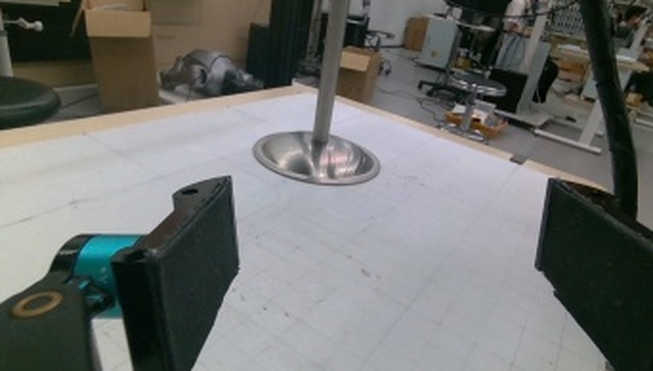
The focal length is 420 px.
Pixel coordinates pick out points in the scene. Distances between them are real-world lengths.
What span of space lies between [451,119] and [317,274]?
2.69m

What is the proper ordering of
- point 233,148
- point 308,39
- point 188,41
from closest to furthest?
point 233,148 → point 188,41 → point 308,39

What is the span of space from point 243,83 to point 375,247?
2377 mm

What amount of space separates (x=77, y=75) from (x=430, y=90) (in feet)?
8.51

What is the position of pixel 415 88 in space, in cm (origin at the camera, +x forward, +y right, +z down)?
(365.1, 79.3, -86.0)

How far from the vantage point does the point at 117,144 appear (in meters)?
0.44

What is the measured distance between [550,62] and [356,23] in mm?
1724

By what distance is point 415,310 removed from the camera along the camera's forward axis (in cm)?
28.0

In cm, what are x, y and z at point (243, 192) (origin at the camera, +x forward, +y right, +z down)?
(39.0, -7.7, 0.6)

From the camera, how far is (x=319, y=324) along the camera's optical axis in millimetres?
256

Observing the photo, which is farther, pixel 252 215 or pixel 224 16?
pixel 224 16

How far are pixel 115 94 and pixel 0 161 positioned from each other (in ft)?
6.54

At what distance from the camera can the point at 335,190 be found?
0.42 meters

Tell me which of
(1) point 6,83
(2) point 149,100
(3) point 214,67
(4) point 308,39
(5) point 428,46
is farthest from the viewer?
(5) point 428,46

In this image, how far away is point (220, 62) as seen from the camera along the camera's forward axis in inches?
100.96

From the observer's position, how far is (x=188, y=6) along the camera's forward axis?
2785 millimetres

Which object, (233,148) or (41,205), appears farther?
(233,148)

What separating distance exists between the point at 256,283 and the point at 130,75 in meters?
2.17

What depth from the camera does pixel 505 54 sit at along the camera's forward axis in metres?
3.40

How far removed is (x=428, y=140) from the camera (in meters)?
0.61

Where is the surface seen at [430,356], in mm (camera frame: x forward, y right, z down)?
(245, 62, 102)

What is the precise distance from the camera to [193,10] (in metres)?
2.83

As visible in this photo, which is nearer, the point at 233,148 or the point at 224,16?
the point at 233,148
